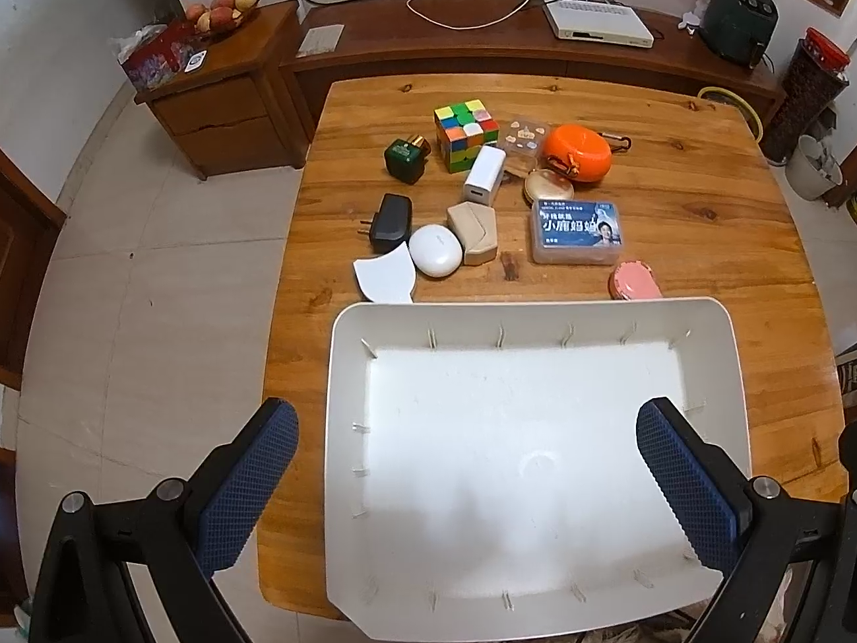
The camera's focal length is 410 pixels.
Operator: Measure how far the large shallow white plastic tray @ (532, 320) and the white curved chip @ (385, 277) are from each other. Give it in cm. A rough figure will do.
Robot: 14 centimetres
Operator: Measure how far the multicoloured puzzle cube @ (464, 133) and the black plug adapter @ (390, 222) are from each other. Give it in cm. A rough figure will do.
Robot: 12 centimetres
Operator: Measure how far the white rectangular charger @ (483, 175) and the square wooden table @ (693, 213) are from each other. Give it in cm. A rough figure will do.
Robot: 25 centimetres
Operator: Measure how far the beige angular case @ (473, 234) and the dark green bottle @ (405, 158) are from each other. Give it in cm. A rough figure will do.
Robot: 11 centimetres
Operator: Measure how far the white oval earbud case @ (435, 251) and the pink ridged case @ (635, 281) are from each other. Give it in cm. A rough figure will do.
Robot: 19 centimetres
